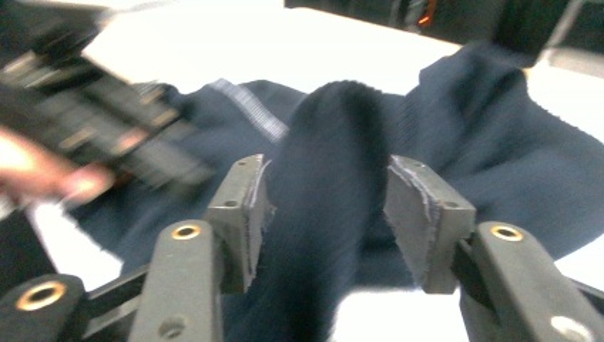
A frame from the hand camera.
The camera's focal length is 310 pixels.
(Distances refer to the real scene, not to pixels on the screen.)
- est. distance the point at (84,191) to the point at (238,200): 0.14 m
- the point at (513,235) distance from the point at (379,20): 1.96 m
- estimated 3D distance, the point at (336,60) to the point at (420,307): 0.34 m
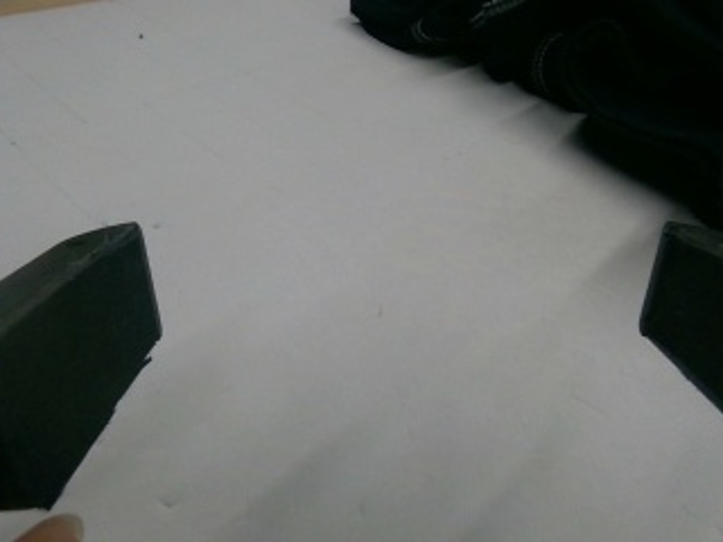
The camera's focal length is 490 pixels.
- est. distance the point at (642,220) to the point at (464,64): 0.16 m
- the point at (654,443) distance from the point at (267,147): 0.18 m
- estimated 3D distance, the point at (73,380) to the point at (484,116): 0.24 m
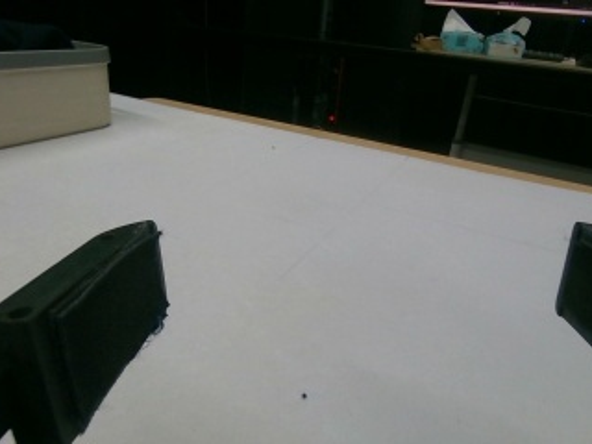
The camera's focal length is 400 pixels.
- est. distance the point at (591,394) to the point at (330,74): 2.11 m
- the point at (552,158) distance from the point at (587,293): 1.79 m
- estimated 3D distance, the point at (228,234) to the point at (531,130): 1.67 m
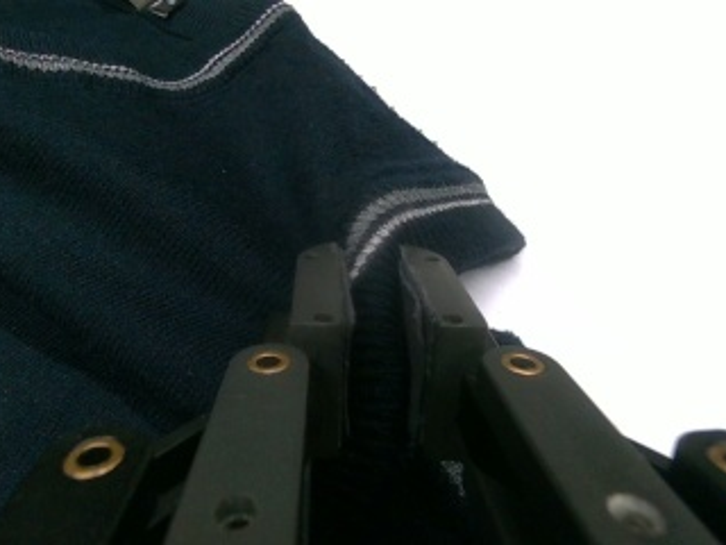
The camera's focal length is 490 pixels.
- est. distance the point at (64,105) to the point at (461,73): 0.15 m
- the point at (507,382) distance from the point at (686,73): 0.21 m
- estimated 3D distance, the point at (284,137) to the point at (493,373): 0.12 m
